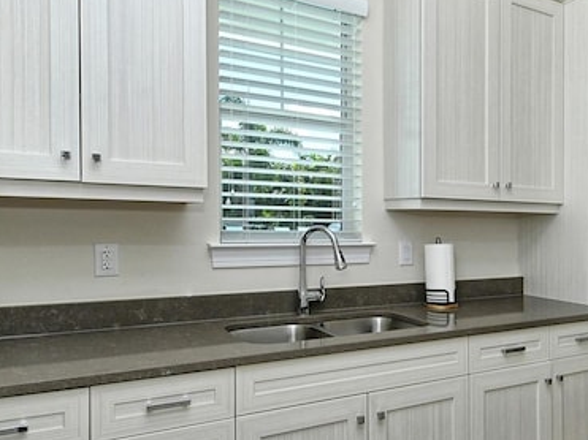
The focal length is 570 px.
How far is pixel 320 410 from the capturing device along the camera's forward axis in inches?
73.0

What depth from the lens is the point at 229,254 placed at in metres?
2.38

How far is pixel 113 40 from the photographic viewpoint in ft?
6.20

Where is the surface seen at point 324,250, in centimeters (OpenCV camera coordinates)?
(14, 14, 253)

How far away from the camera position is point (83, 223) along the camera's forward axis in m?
2.19

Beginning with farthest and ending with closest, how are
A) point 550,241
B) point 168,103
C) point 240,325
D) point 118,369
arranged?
point 550,241 > point 240,325 > point 168,103 > point 118,369

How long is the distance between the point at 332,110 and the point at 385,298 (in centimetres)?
91

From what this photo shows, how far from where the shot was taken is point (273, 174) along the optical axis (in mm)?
2514

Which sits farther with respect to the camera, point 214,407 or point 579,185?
point 579,185

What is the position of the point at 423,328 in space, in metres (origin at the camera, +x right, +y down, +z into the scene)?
(0.49, 0.41, 2.11)

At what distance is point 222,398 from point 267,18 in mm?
1588

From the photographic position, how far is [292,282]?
2492mm

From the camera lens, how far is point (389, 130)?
8.71ft

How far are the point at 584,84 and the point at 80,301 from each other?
2424 millimetres

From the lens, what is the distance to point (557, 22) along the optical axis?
2752 mm

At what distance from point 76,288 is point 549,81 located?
2.31 m

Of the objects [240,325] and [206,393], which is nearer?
[206,393]

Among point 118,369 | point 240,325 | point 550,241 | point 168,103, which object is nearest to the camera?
point 118,369

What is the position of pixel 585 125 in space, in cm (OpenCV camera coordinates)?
(142, -46, 266)

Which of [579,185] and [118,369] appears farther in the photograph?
[579,185]

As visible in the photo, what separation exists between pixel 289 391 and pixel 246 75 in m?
1.34

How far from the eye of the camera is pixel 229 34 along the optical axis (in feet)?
7.99

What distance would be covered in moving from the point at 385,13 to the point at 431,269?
4.00 ft
